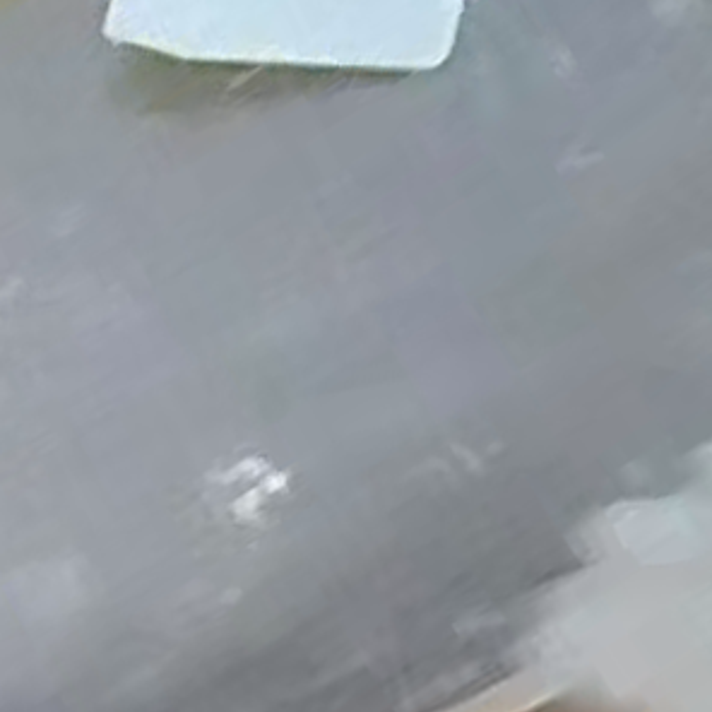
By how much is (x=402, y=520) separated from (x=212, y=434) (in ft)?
0.226

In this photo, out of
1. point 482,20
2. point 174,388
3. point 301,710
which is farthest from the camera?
point 482,20

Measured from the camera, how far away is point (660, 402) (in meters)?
0.590

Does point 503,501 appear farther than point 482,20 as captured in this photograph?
No

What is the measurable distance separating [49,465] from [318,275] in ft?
0.384

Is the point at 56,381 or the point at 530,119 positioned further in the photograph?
the point at 530,119

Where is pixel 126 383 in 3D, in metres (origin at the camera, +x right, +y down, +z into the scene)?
(-0.078, 0.009, 0.588)

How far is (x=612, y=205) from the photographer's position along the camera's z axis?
0.620 meters

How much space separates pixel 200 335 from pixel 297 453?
55 millimetres

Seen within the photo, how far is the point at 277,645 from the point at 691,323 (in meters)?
0.179

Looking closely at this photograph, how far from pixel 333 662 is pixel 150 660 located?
2.23 inches

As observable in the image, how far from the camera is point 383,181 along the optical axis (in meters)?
0.634

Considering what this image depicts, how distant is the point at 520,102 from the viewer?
25.45 inches

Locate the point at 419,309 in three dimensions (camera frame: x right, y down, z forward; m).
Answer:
(0.022, -0.016, 0.609)

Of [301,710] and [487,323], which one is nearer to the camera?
[301,710]

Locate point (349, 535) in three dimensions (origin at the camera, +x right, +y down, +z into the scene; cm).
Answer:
(-0.2, 5.7, 56.7)

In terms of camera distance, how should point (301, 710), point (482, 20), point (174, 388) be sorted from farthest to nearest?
1. point (482, 20)
2. point (174, 388)
3. point (301, 710)

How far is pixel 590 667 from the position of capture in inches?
15.72

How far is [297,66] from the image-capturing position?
649mm

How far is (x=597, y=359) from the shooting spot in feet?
1.962

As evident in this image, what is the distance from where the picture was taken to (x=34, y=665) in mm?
540

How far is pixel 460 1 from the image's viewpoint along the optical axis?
0.664 meters
